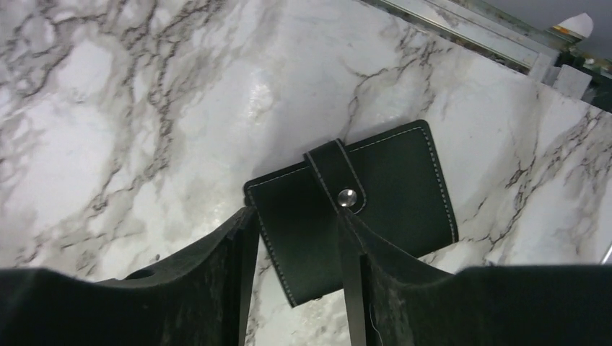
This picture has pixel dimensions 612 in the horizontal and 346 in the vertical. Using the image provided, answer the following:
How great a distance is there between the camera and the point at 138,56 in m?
0.165

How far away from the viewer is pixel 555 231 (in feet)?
0.643

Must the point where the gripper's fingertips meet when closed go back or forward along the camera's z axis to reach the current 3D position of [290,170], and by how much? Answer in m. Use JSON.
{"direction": "forward", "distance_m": 0.018}

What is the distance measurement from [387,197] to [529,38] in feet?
0.481

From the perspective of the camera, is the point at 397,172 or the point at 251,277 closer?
the point at 251,277

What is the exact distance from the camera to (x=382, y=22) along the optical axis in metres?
0.168

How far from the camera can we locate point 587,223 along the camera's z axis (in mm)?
196

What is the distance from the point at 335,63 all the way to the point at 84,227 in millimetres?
171

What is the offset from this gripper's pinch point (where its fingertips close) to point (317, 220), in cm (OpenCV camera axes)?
(1.1, 0.6, 2.3)

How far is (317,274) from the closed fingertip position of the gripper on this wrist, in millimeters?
50

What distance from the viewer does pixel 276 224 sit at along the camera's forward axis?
0.563 feet

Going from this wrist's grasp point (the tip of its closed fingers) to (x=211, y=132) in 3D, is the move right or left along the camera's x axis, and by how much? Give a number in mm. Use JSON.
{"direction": "left", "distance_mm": 48}

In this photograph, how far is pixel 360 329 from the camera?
0.310 feet

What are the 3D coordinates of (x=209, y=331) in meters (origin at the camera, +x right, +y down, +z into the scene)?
(-0.026, 0.042, 0.082)

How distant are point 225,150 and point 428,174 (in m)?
0.114

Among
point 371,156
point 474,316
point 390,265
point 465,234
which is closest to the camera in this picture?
point 474,316

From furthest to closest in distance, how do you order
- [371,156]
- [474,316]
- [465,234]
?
1. [465,234]
2. [371,156]
3. [474,316]

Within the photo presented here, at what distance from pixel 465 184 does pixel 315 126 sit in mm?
96

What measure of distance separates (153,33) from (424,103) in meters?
0.152

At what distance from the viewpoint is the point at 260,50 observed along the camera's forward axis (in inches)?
6.59

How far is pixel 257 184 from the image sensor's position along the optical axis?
16.8 centimetres

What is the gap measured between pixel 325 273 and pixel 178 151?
4.26 inches

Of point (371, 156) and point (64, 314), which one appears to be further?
point (371, 156)

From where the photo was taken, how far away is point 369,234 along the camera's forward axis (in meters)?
0.106

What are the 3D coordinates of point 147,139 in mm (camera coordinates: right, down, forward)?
(-89, -20, 173)

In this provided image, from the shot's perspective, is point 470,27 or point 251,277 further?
point 470,27

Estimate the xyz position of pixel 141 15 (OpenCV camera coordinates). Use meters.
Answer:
(-0.087, -0.083, 0.161)
